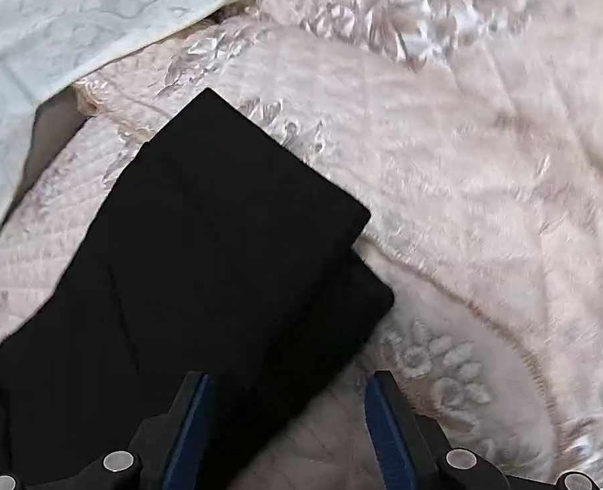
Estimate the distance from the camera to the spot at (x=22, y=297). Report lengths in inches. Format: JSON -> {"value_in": 12.6}
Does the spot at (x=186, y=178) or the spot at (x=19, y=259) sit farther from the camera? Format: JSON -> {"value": "spot at (x=19, y=259)"}
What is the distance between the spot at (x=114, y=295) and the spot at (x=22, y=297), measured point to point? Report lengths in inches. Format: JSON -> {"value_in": 8.5}
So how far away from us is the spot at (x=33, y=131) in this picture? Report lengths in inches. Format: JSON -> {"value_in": 18.7}
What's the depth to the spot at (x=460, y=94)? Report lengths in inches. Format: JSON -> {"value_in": 7.6}
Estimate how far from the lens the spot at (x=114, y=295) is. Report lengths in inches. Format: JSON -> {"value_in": 7.4}
